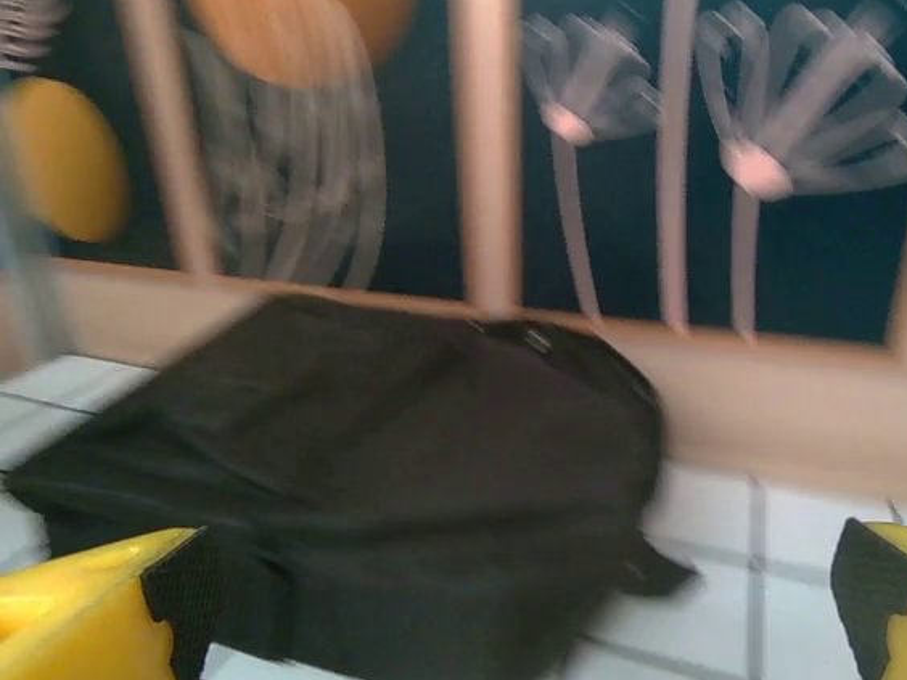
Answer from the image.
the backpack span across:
368 mm
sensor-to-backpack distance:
323 mm
